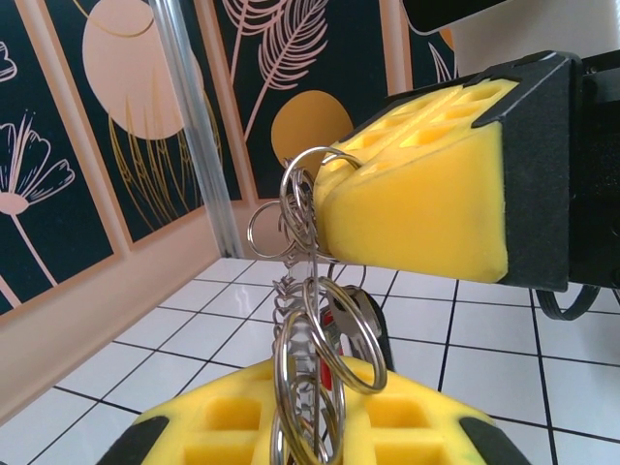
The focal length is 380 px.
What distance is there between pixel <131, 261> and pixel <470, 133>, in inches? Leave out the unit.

28.1

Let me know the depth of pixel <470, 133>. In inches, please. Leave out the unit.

3.0

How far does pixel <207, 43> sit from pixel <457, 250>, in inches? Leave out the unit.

31.4

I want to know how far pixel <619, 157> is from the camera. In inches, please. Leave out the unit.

4.1

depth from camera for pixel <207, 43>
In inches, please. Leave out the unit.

29.3

